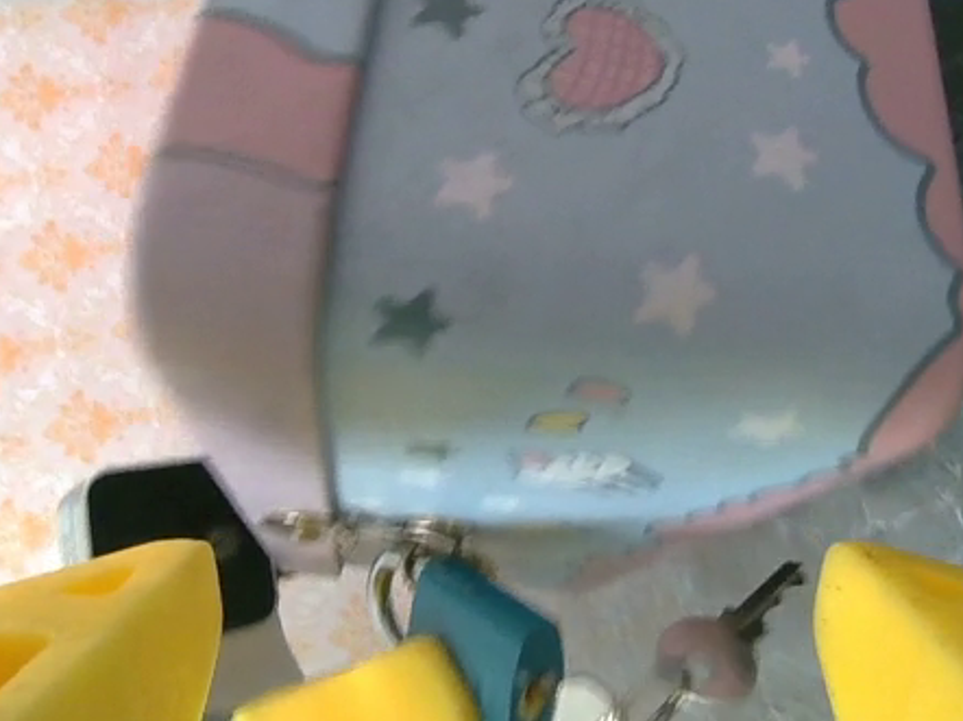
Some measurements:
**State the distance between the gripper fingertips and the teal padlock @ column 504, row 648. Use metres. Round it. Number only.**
0.03

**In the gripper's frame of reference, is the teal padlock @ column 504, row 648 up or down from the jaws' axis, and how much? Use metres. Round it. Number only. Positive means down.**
0.03

